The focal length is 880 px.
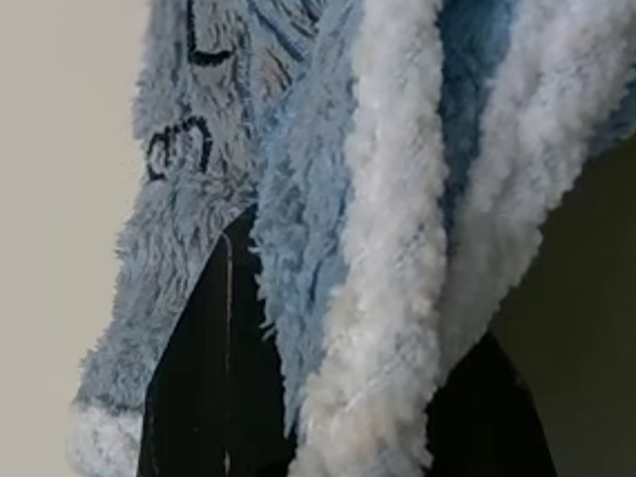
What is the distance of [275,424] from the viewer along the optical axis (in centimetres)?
8.6

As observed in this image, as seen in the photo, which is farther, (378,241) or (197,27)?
(197,27)

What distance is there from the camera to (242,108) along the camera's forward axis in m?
0.117

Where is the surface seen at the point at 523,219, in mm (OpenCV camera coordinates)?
(20, -2, 86)

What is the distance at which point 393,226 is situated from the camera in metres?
0.079

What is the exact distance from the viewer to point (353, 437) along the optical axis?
0.078m

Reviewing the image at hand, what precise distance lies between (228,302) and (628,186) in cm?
6.3

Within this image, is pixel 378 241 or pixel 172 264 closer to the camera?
pixel 378 241

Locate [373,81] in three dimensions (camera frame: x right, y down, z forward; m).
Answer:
(0.005, -0.015, 0.082)

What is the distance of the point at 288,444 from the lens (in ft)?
0.275

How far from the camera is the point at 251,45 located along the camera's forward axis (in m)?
0.114

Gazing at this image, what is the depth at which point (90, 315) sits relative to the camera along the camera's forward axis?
19.5 cm

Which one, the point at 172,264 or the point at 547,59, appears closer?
the point at 547,59

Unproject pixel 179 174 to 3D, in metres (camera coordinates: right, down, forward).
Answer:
(-0.020, -0.009, 0.126)

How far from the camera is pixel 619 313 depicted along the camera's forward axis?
12.9cm

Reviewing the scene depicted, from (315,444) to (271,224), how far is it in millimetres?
25

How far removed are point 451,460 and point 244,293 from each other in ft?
0.094

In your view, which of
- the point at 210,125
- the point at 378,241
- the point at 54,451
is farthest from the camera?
the point at 54,451

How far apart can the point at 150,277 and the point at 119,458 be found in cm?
2.6

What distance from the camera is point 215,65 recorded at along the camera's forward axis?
0.394 feet

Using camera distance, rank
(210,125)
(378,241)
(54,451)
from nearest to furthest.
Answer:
1. (378,241)
2. (210,125)
3. (54,451)
